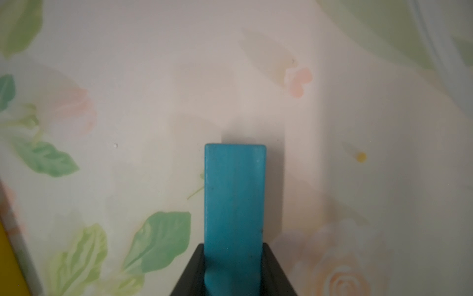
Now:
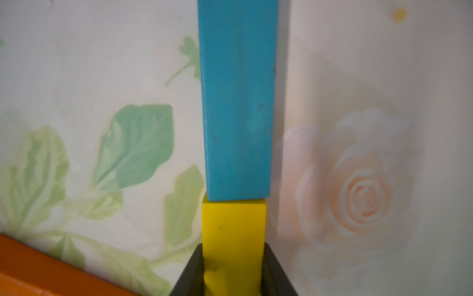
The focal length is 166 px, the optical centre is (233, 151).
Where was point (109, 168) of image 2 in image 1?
[137, 256]
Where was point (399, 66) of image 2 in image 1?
[365, 190]
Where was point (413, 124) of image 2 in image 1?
[381, 232]
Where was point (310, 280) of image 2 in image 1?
out of view
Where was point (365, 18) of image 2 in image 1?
[336, 157]
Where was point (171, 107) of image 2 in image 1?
[190, 214]
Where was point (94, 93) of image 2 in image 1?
[134, 202]
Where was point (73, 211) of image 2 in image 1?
[103, 289]
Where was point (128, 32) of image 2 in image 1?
[165, 163]
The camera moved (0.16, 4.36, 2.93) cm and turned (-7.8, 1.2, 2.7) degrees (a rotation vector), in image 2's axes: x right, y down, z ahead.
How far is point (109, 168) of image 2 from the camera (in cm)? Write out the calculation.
Match in image 1: (137, 256)
Lens distortion: small, but non-square pixels can throw off triangulation
Estimated depth ~ 8.5 cm
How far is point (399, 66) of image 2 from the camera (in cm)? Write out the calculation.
Match in image 1: (365, 190)
Lens distortion: small, but non-square pixels can throw off triangulation
Estimated depth ~ 8.2 cm
